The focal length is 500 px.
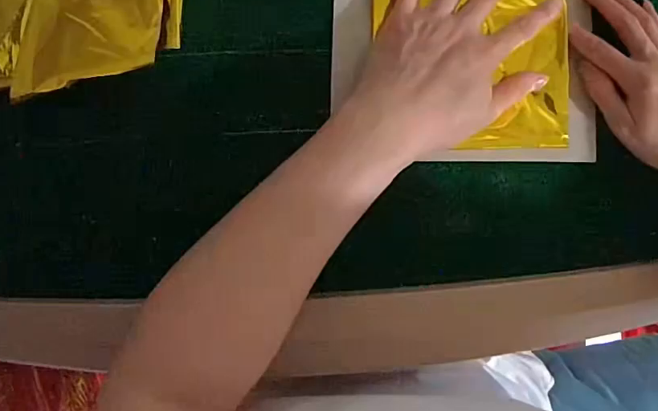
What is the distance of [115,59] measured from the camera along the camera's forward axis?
0.906ft

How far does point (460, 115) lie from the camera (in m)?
0.285

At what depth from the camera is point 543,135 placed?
31.1 cm

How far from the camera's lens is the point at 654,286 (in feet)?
1.075

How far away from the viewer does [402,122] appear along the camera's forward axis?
0.880 ft
